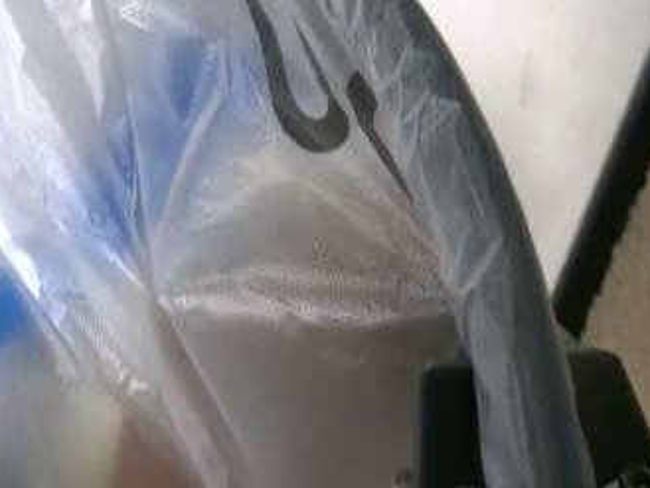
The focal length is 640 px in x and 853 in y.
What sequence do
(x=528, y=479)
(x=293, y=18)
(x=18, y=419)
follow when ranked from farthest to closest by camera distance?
(x=18, y=419), (x=293, y=18), (x=528, y=479)

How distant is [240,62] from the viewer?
0.498 ft

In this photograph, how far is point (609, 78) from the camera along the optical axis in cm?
55.0

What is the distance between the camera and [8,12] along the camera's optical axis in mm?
161

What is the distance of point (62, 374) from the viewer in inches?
7.60

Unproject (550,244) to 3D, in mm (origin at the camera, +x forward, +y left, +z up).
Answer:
(570, -208, 1)

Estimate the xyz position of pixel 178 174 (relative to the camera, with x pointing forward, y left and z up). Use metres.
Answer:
(0.167, 0.034, 0.012)

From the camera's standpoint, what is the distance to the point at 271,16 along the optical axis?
14.0cm

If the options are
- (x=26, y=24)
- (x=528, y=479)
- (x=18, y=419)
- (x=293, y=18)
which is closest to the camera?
(x=528, y=479)

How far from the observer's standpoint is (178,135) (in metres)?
0.16

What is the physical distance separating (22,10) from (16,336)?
0.230 ft

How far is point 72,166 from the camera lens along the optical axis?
0.17m

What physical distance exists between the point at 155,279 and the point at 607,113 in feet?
1.62

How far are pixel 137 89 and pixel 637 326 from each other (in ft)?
1.67

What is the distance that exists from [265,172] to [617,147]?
49.7cm

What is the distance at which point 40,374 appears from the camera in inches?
7.67

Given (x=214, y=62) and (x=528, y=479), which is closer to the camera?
(x=528, y=479)

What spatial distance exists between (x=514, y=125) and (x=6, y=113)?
0.44 metres

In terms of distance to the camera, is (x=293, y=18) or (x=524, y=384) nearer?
(x=524, y=384)

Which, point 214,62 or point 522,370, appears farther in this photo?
point 214,62

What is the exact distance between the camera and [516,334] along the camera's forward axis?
0.294 feet

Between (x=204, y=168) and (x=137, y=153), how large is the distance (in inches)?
0.65

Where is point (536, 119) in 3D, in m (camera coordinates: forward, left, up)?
(0.539, -0.182, 0.080)
